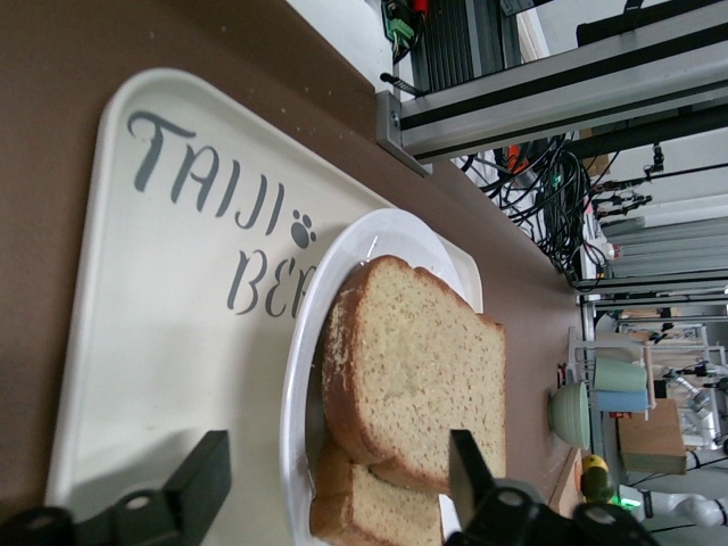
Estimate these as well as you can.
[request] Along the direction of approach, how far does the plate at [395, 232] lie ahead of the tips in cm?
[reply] 9.2
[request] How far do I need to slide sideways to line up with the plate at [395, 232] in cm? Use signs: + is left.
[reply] -2.6
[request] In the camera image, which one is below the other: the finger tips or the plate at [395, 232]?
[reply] the finger tips
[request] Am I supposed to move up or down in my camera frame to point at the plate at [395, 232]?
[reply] up
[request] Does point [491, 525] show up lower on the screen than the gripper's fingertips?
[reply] yes
